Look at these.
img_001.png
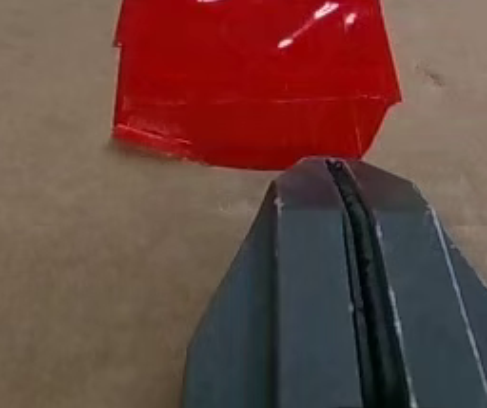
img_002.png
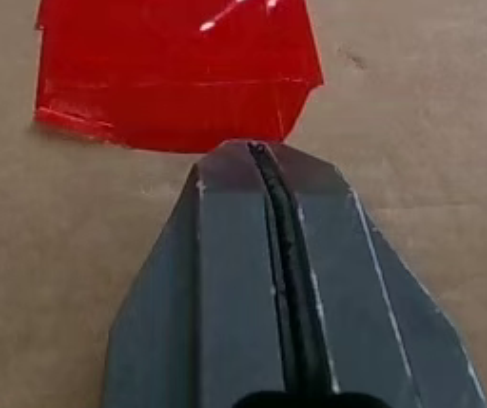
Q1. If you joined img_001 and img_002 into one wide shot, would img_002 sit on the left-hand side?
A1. No

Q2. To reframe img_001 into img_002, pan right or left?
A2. Right

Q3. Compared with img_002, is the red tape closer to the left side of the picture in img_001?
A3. No

